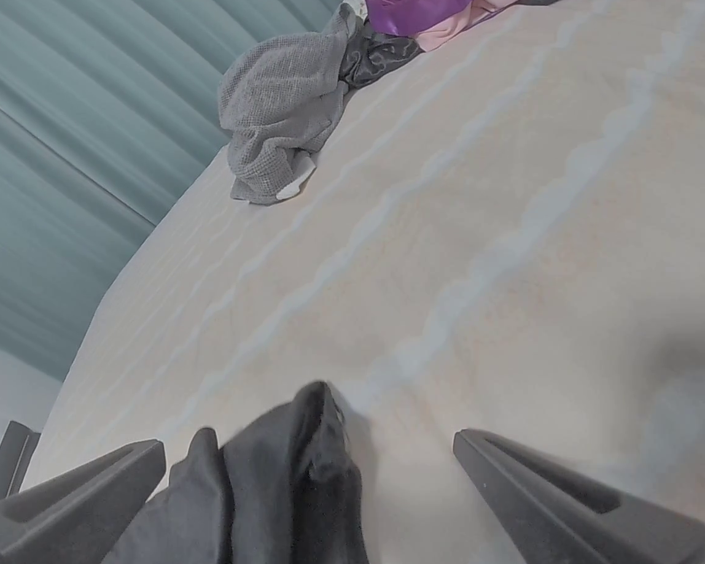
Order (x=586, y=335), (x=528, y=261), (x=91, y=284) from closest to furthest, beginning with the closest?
(x=586, y=335) < (x=528, y=261) < (x=91, y=284)

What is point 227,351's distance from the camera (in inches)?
7.70

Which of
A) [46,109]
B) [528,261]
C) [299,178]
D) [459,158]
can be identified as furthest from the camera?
[46,109]

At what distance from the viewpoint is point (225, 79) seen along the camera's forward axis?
0.329 meters

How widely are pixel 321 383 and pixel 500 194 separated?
109mm

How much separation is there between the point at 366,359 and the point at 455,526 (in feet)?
0.223

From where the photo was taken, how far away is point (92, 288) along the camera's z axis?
1444mm

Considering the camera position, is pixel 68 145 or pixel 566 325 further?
pixel 68 145

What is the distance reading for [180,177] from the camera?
4.324ft

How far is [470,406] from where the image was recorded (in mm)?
92

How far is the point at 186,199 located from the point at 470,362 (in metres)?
0.970

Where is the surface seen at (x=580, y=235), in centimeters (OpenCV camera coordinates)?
(7.8, -1.5, 9.8)

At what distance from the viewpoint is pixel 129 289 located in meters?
0.665

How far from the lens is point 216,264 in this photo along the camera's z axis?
1.007 feet

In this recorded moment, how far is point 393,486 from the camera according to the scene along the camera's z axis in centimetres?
9.0

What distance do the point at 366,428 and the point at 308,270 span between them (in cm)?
10.6

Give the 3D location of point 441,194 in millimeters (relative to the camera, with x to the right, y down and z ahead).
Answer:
(44, -43, 154)

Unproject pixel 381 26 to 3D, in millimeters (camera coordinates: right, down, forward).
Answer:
(42, -287, 304)

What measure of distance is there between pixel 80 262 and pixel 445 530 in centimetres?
196.5

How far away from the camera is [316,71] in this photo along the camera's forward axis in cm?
32.2

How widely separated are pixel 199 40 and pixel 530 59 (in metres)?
1.411

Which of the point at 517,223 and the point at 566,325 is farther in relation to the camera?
the point at 517,223

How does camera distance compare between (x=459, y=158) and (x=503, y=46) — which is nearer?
(x=459, y=158)
